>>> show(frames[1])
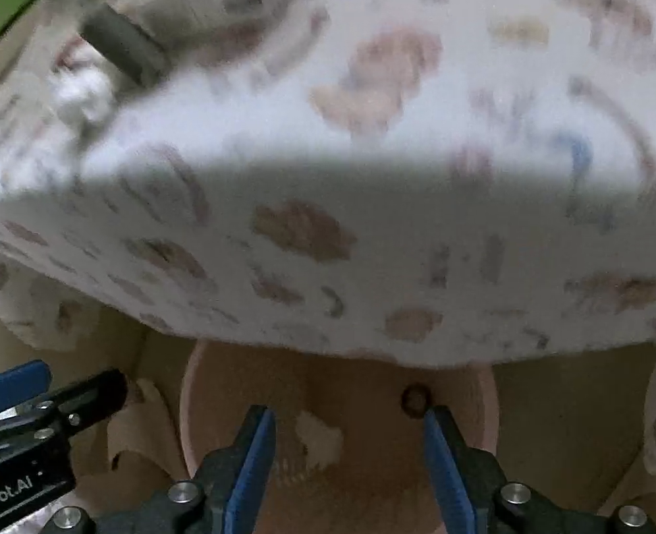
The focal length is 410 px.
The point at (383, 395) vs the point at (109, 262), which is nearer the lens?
point at (109, 262)
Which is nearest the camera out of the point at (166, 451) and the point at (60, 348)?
point at (60, 348)
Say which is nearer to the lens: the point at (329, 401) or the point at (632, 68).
point at (632, 68)
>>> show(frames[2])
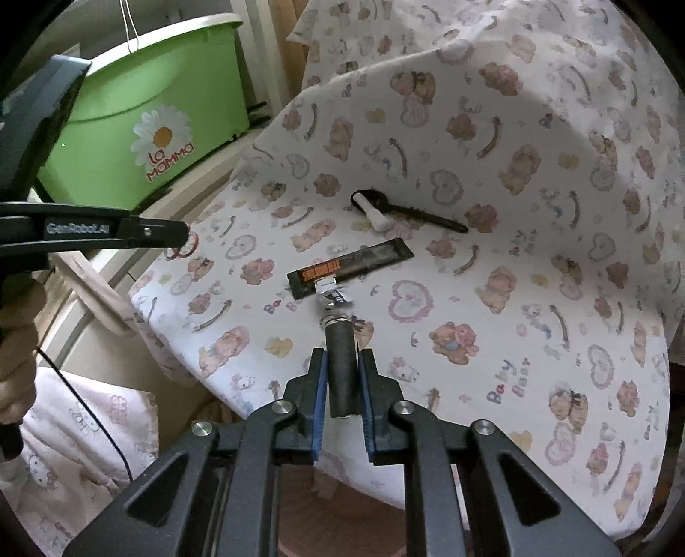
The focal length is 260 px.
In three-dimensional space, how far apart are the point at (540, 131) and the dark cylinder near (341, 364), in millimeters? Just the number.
215
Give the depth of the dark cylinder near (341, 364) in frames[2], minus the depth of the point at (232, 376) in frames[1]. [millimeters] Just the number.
-234
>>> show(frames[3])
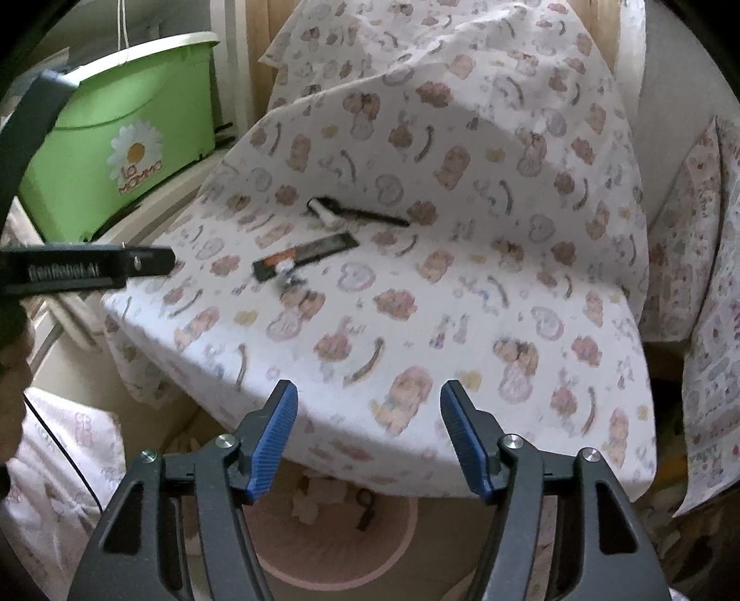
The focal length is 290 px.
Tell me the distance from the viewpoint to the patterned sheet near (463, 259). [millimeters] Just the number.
258
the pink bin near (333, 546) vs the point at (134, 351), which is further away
pink bin near (333, 546)
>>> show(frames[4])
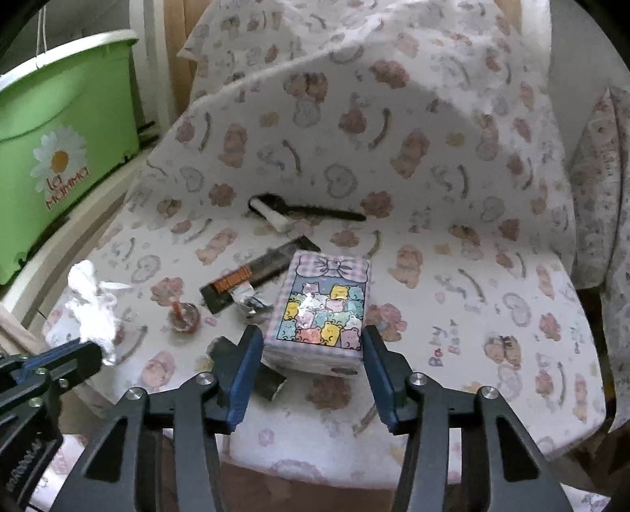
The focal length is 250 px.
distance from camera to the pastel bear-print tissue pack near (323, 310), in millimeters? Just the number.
132
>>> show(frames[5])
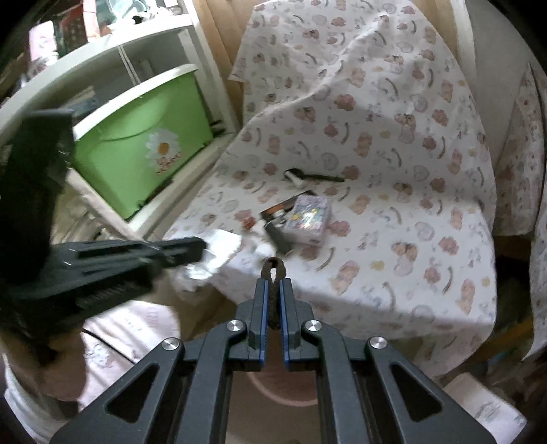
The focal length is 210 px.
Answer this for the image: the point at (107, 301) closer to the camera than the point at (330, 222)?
yep
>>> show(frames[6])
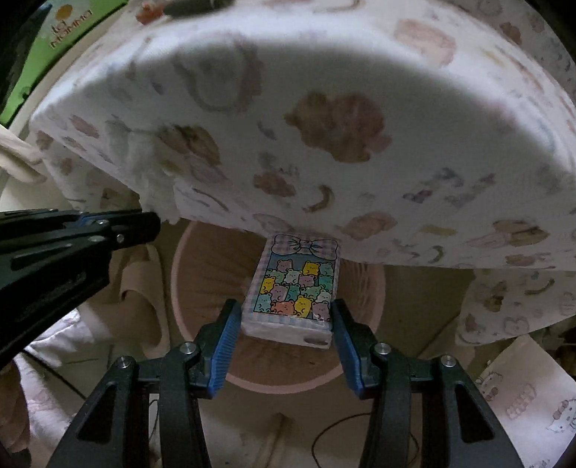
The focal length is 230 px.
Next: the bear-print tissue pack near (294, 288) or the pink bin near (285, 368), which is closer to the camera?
bear-print tissue pack
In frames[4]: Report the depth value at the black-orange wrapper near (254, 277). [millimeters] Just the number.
182
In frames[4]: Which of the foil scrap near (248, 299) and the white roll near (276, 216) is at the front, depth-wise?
foil scrap
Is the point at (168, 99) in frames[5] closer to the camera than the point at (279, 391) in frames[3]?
nope
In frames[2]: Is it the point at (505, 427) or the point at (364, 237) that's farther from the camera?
point at (364, 237)
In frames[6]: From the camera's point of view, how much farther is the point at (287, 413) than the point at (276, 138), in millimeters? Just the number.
290
